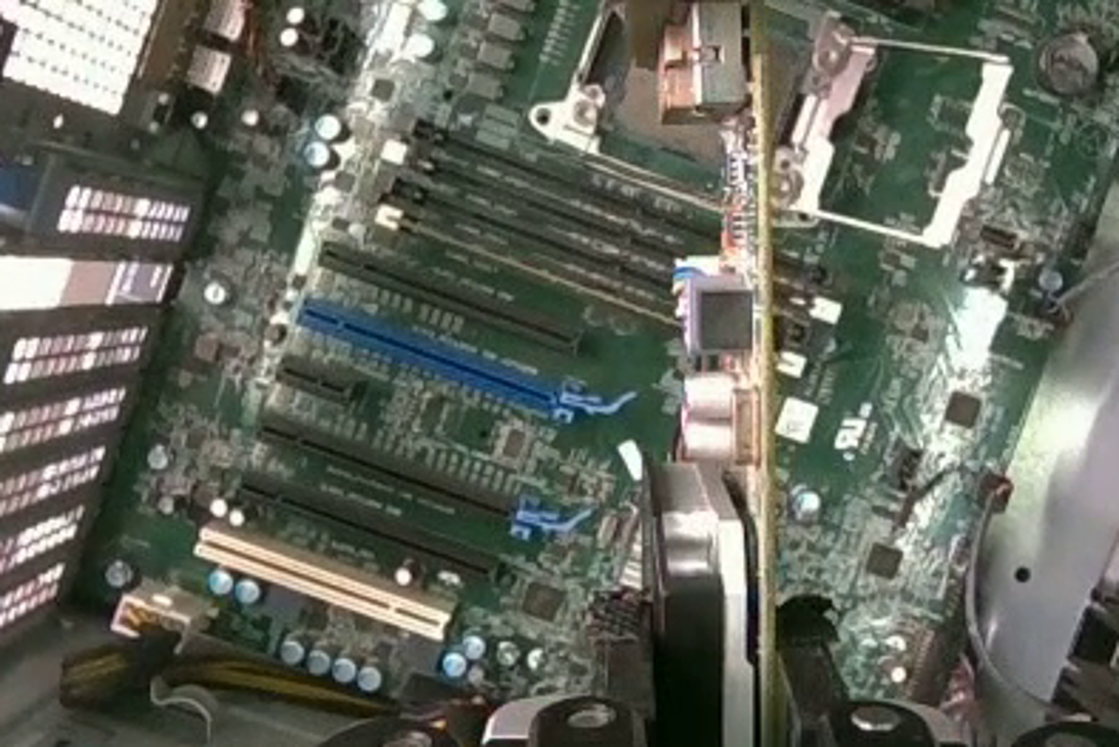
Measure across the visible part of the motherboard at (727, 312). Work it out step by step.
Physical size ≈ 29.7 cm
Edges: (186, 135), (1023, 409)
Size in pixels = √((1023 - 186)² + (409 - 135)²) = 881 px
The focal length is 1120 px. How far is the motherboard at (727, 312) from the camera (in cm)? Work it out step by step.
Distance from the camera = focal length · physical size / size in pixels = 1120 · 29.7 / 881 = 37.8 cm
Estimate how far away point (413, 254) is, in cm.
37.3
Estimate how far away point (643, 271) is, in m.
0.375
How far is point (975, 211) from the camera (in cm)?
38.2
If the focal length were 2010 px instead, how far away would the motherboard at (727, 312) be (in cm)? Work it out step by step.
Distance from the camera = focal length · physical size / size in pixels = 2010 · 29.7 / 881 = 67.8 cm
